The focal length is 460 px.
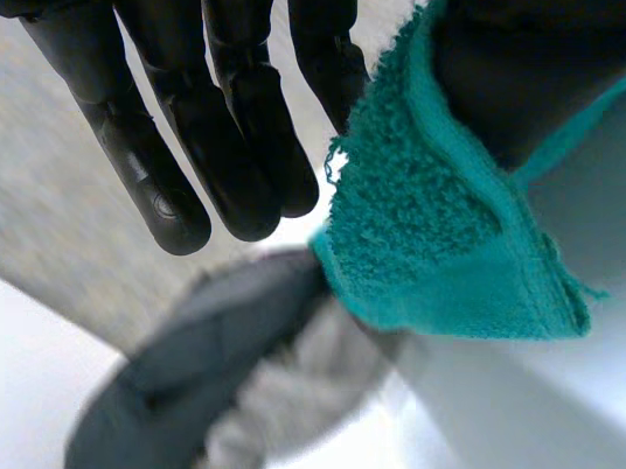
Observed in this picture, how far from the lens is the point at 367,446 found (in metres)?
0.290

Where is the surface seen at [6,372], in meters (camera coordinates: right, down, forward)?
(-0.353, 0.159, 0.513)

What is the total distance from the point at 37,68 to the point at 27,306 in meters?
0.329

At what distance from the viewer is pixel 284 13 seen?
2.252 feet

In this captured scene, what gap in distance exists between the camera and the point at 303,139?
0.742 metres

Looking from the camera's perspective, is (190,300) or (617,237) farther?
(190,300)

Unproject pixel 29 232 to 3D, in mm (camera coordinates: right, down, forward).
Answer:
(-409, -3, 650)

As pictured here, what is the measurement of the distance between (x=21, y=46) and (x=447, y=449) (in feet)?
2.243

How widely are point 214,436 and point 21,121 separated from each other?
0.528 m

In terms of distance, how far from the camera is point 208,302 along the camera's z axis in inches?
16.89

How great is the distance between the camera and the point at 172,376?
34.6cm

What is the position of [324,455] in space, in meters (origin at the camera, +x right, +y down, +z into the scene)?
(0.008, 0.152, 0.310)

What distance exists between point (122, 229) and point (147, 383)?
0.402m

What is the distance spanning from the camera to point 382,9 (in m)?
0.731

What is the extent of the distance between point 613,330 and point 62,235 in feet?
2.224

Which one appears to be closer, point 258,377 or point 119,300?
point 258,377

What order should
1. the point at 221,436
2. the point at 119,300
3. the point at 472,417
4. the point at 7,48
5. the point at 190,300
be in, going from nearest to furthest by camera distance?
1. the point at 472,417
2. the point at 221,436
3. the point at 190,300
4. the point at 7,48
5. the point at 119,300

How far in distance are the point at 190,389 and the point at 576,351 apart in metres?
0.258

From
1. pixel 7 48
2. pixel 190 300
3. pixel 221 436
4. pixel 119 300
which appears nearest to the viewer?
pixel 221 436

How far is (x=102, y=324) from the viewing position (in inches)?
27.92

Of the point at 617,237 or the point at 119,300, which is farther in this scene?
the point at 119,300

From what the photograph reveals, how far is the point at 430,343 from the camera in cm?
30.8

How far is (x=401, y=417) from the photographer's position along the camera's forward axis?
289 mm
